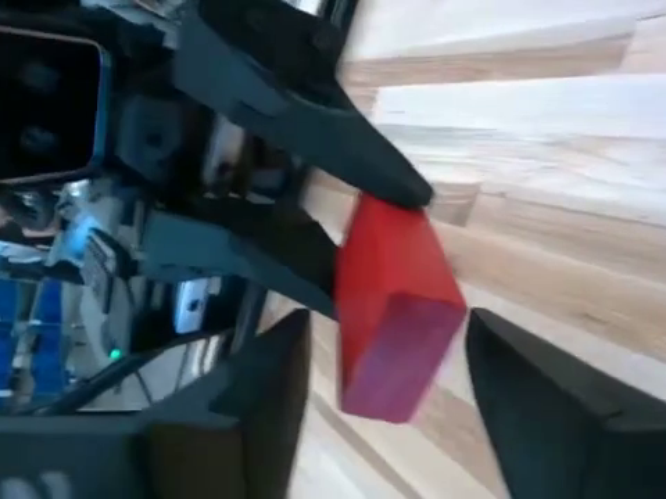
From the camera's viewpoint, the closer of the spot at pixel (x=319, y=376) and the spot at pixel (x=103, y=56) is the spot at pixel (x=103, y=56).
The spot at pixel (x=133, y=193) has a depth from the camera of 16.8 cm.
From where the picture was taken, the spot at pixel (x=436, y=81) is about 45.2 cm away.
